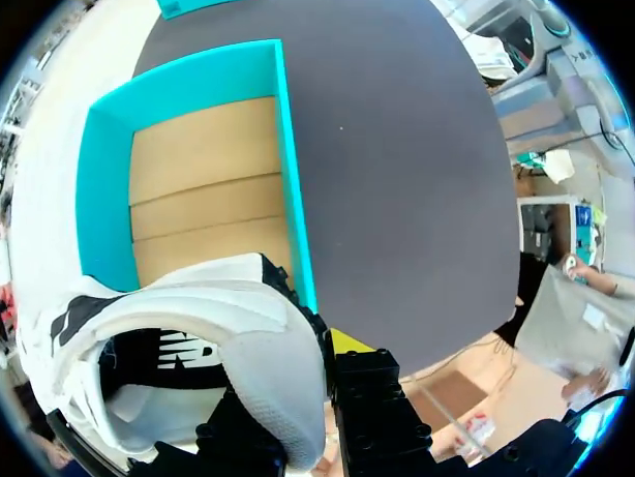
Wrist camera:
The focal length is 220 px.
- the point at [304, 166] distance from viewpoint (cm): 33.4
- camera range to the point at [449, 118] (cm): 38.1
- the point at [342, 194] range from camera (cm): 34.6
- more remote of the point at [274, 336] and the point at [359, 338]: point at [359, 338]
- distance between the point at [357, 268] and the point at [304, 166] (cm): 18.7
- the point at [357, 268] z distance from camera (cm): 35.7
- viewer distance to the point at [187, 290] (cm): 7.9
